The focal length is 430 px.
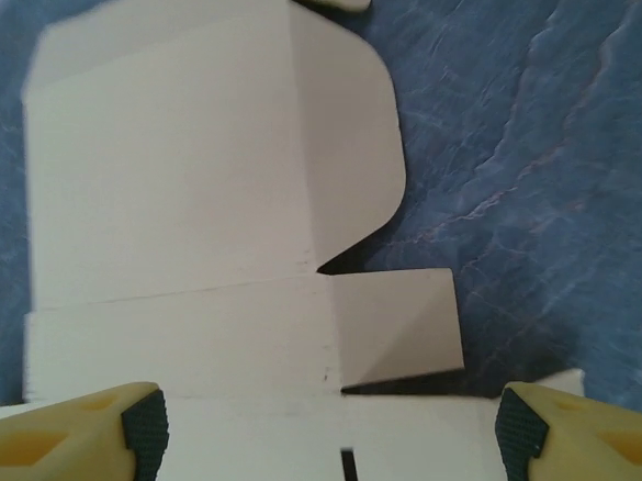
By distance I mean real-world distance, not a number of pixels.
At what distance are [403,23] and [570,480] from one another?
161mm

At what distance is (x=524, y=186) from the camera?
15.0cm

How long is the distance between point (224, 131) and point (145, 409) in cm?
11.0

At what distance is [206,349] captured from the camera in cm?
16.1

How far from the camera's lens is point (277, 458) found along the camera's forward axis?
14.7 centimetres

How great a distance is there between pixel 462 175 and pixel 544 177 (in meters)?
0.028

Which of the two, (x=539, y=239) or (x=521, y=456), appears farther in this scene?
(x=539, y=239)

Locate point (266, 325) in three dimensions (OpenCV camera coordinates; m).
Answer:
(-0.019, 0.030, 0.152)

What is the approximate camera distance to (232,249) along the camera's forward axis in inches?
6.31

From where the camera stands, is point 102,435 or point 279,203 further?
point 279,203

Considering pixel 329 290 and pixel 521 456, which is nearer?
pixel 521 456

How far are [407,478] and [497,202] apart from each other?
0.097 meters

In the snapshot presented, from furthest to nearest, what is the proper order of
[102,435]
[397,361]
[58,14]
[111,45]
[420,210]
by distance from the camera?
[58,14] > [111,45] > [420,210] > [397,361] > [102,435]

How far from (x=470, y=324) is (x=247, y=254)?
3.35 inches

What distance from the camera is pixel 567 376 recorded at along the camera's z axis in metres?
0.141

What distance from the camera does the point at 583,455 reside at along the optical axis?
0.062 meters

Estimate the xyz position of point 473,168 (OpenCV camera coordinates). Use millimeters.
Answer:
(56, -26, 157)

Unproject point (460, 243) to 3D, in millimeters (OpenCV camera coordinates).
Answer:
(51, 1, 157)

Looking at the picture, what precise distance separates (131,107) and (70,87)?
0.132 feet

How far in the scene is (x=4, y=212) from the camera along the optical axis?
250mm

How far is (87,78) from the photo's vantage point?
0.195 m

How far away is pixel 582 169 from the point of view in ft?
0.470

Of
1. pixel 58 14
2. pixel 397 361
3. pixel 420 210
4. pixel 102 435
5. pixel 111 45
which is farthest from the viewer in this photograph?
pixel 58 14
